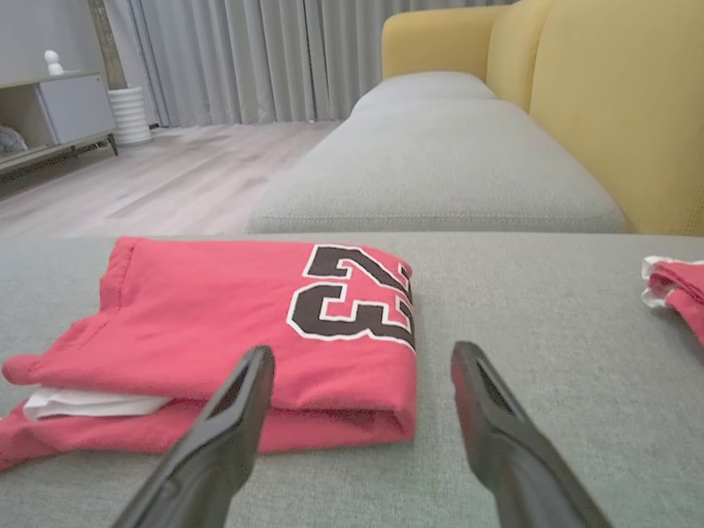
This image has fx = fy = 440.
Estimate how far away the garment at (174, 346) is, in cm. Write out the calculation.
Actual size ≈ 20.7 cm
Endpoints: (8, 359), (415, 328)
Apparent size = √((415 - 8)² + (359 - 328)²) = 408 px
Depth = focal length · actual size / apparent size = 440 · 20.7 / 408 = 22.3 cm
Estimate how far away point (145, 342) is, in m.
0.234
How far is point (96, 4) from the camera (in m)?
2.706
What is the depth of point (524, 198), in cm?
58.5
